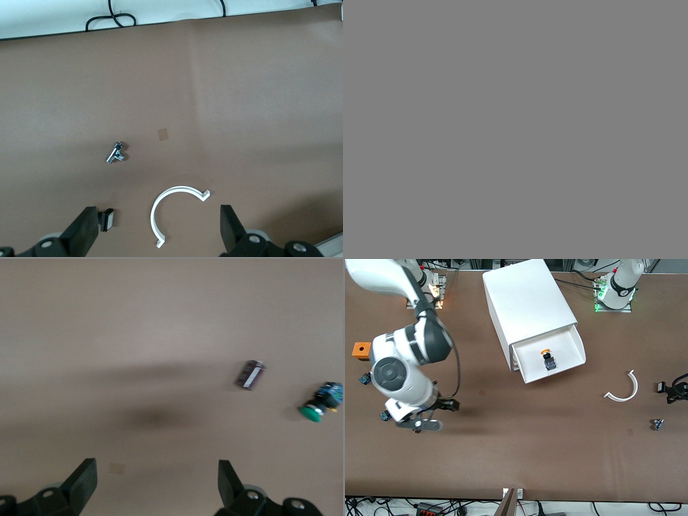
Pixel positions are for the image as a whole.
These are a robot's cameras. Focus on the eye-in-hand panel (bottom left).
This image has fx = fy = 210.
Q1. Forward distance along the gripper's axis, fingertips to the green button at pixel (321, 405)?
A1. About 0.221 m.

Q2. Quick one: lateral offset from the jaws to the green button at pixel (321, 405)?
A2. Right by 0.293 m.

